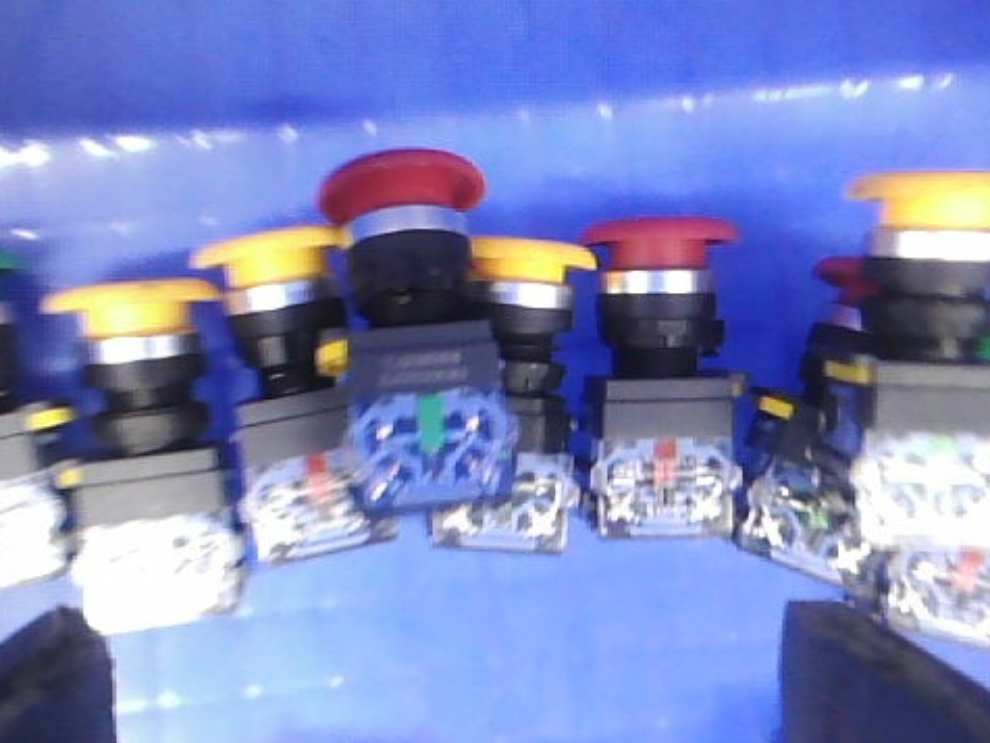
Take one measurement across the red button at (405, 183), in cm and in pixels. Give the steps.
Real span ≈ 3.7 cm
Opposite edges: (320, 193), (483, 174)
Apparent span = √((483 − 320)² + (193 − 174)²) = 164 px
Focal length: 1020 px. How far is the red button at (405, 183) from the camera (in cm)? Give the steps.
Distance = focal length × real span ÷ apparent span = 1020 × 3.7 ÷ 164 = 23.0 cm
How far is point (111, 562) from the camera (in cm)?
23.8
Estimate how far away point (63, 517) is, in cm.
23.7
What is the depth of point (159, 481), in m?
0.237
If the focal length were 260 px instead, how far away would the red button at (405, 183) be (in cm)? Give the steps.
Distance = focal length × real span ÷ apparent span = 260 × 3.7 ÷ 164 = 5.9 cm
